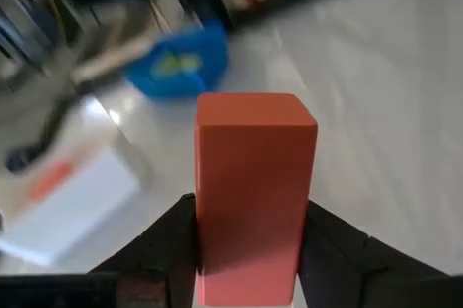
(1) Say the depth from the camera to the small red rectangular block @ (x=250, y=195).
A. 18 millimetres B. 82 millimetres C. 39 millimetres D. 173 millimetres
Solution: B.
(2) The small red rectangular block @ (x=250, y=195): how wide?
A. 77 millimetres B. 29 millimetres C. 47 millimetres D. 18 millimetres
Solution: B.
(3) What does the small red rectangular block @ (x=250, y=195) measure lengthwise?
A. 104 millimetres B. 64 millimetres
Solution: B.
